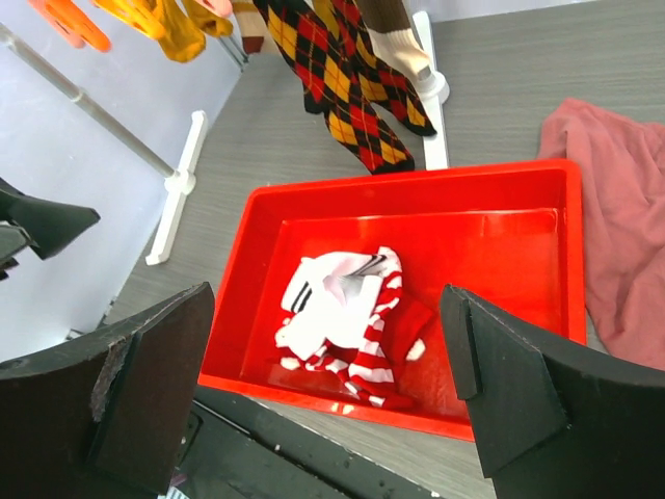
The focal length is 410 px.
The distance from the camera to the reddish-pink cloth at (623, 207) is 417 millimeters.
The dark argyle sock at (333, 73) has a depth from the camera of 437 millimeters.
The depth at the spot at pixel (319, 457) is 496 millimeters.
Looking at the spot at pixel (17, 128) and the spot at pixel (499, 207), the one further back is the spot at pixel (17, 128).
The vector from the reddish-pink cloth at (623, 207) to the dark argyle sock at (333, 73) has a length of 336 millimeters.
Of the two, the spot at pixel (596, 162) and the spot at pixel (268, 379), the one nearest the camera is the spot at pixel (596, 162).
From the lens, the spot at pixel (248, 237) is about 600 millimeters away.
